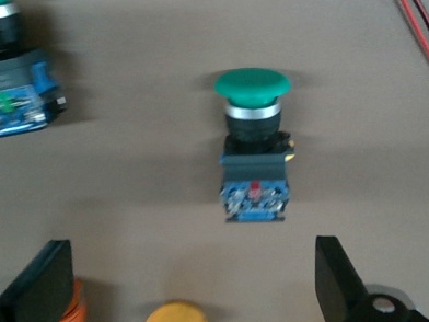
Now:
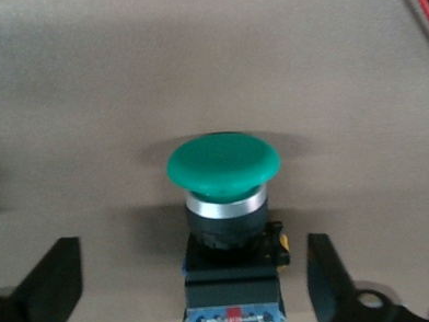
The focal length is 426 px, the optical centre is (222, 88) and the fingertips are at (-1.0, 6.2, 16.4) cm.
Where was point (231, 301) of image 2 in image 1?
[253, 178]
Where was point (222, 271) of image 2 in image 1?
[248, 156]
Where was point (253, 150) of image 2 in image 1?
[272, 76]
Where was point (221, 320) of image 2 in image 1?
[246, 191]
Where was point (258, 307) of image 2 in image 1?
[272, 182]
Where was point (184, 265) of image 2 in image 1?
[222, 155]
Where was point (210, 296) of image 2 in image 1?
[240, 174]
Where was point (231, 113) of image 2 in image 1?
[257, 55]
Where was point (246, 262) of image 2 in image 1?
[264, 152]
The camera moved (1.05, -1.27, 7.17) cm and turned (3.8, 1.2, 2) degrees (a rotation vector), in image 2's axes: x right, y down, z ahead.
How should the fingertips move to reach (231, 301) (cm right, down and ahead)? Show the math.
In image 1: (253, 178)
Lens distortion: small
With the camera's turn undone = (253, 178) rotated by (-3.8, -1.2, -2) degrees = (248, 207)
Disparity in y = 207 − 301 = -94 px
Pixels from centre = 207 − 88 = 119 px
Depth = (focal length × move down − pixels from centre × move ahead) ÷ disparity = (426 × (-1.27) − 119 × 7.17) ÷ (-94) = (-541.02 − 853.23) ÷ (-94) = -1394.25 ÷ (-94) = 14.8 cm
Right of the camera = (x − centre x) × depth ÷ focal length = (231 − 222) × 14.8 ÷ 426 = 0.3 cm
Down from the camera = (y − centre y) × depth ÷ focal length = (301 − 88) × 14.8 ÷ 426 = 7.4 cm
From the fingertips = (right, down, depth) − fingertips = (0.3, 7.4, 14.8) − (-1.0, 6.2, 16.4) = (1.3, 1.2, -1.6) cm
Between the fingers? maybe
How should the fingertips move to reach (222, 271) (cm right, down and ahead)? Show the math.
In image 1: (248, 156)
Lens distortion: small
With the camera's turn undone = (248, 156) rotated by (-3.8, -1.2, -2) degrees = (242, 184)
Disparity in y = 184 − 271 = -87 px
Pixels from centre = 184 − 88 = 96 px
Depth = (focal length × move down − pixels from centre × move ahead) ÷ disparity = (426 × (-1.27) − 96 × 7.17) ÷ (-87) = (-541.02 − 688.32) ÷ (-87) = -1229.34 ÷ (-87) = 14.1 cm
Right of the camera = (x − centre x) × depth ÷ focal length = (222 − 222) × 14.1 ÷ 426 = 0.0 cm
Down from the camera = (y − centre y) × depth ÷ focal length = (271 − 88) × 14.1 ÷ 426 = 6.1 cm
From the fingertips = (right, down, depth) − fingertips = (0.0, 6.1, 14.1) − (-1.0, 6.2, 16.4) = (1.0, -0.1, -2.3) cm
Between the fingers? yes
